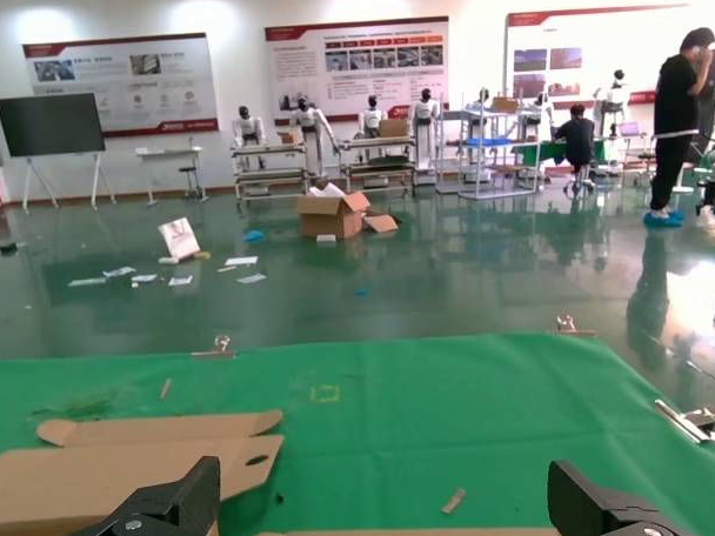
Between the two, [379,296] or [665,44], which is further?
[665,44]

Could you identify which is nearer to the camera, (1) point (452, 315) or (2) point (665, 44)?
(1) point (452, 315)

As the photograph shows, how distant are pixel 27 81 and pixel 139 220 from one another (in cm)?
282.4

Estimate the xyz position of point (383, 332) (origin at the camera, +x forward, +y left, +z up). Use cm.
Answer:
(278.9, -15.9, -38.8)

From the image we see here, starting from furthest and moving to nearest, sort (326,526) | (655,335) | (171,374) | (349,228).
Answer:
1. (349,228)
2. (655,335)
3. (171,374)
4. (326,526)

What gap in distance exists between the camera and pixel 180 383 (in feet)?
2.248

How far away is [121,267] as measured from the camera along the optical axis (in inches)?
163.25

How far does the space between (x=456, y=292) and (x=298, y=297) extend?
1.151m

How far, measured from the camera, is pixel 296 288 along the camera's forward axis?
3507mm

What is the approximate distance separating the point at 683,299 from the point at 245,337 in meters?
2.836

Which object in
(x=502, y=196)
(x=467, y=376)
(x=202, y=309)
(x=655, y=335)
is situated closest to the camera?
(x=467, y=376)

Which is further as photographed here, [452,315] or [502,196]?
[502,196]

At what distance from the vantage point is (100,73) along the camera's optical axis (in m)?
6.487

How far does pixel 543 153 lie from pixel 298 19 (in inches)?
156.20

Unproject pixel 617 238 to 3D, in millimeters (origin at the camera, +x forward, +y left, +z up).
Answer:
(4436, -2519, 290)

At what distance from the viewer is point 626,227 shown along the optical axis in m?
4.732

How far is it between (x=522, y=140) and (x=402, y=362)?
653.9cm

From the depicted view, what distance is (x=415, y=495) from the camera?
17.86 inches

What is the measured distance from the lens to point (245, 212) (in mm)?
6082

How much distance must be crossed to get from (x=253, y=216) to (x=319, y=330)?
10.990 ft

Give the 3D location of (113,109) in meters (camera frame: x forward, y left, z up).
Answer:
(6.625, 3.529, 2.288)

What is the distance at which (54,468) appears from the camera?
0.492 meters

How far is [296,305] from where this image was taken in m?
3.202
